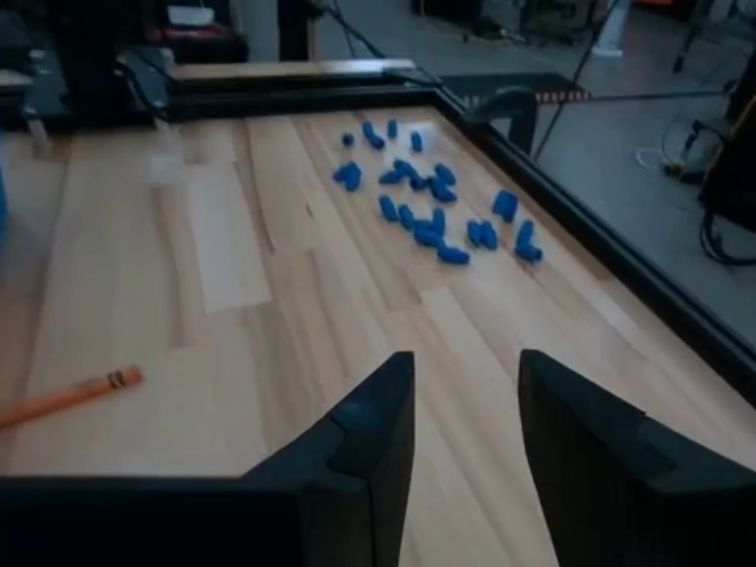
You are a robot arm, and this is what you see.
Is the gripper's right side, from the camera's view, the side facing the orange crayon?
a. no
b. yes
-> a
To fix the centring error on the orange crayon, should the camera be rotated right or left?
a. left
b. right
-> a
